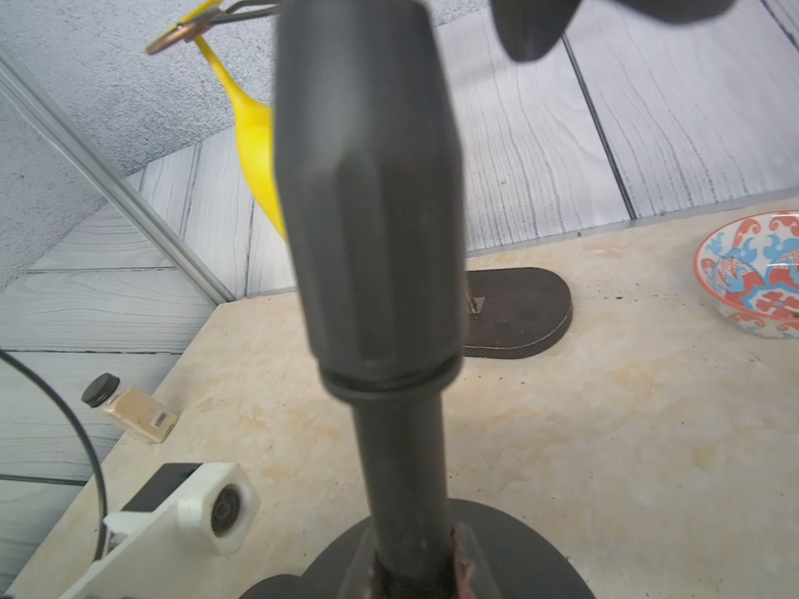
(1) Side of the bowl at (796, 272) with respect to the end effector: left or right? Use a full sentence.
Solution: To center on the bowl, the arm must translate right.
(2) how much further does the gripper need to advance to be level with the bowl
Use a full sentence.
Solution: For the fingertips to be even with the bowl, the arm must advance 0.236m.
